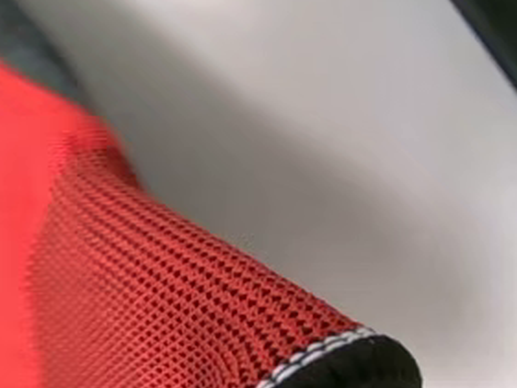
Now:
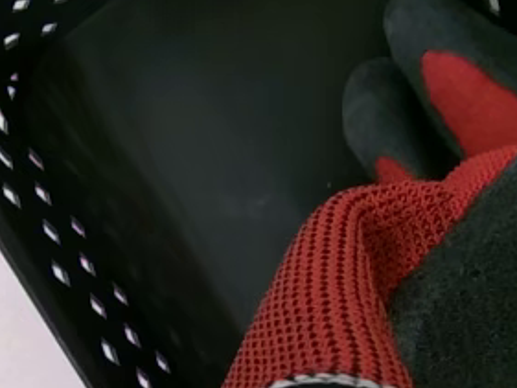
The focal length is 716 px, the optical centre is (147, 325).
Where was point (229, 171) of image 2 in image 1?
out of view
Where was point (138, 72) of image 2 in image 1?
out of view
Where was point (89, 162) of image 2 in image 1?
out of view
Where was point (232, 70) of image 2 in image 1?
out of view
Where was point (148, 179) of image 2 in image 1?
out of view
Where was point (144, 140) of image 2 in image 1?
out of view
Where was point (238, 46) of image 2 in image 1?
out of view
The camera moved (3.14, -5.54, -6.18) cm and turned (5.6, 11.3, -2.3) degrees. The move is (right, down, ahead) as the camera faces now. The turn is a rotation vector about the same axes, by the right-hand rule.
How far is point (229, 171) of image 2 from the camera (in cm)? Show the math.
Match in image 1: out of view, so can't triangulate
Depth ≈ 21.3 cm
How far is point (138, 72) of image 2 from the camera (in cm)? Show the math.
Match in image 1: out of view, so can't triangulate
Depth ≈ 21.3 cm
